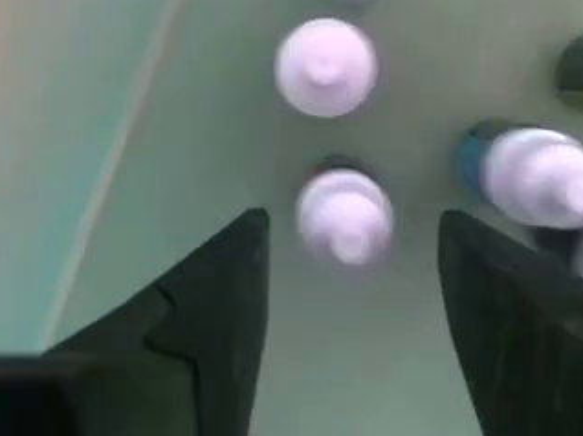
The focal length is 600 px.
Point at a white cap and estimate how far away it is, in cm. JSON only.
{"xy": [325, 61], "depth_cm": 10.0}
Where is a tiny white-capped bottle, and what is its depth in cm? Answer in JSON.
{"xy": [528, 169], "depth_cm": 10.4}
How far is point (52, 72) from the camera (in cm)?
14.6
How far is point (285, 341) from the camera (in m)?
0.150
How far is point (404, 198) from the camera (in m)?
0.145
